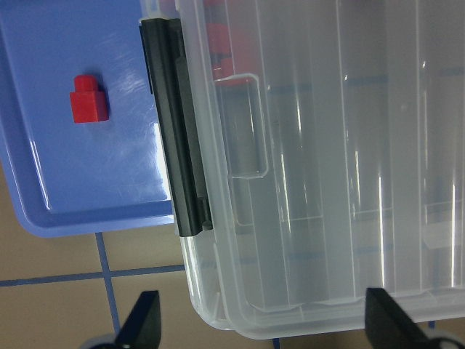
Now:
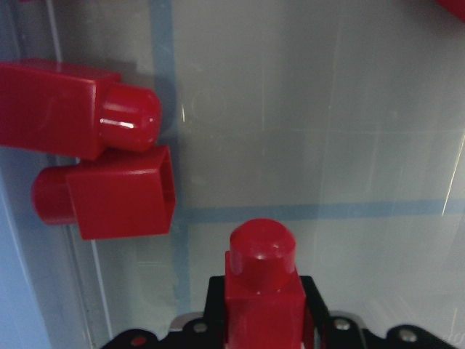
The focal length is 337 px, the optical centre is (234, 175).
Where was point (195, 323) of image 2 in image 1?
on the gripper
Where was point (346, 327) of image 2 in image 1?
on the gripper
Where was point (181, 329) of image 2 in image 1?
on the gripper
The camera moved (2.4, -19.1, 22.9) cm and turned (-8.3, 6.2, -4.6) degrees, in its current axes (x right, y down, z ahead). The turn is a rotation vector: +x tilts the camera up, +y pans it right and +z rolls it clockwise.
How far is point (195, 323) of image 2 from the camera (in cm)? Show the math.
Match in image 1: it moves with the camera, so can't triangulate
Estimated depth: about 11.4 cm
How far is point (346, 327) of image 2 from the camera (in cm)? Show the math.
Match in image 1: it moves with the camera, so can't triangulate
Estimated depth: about 11.0 cm
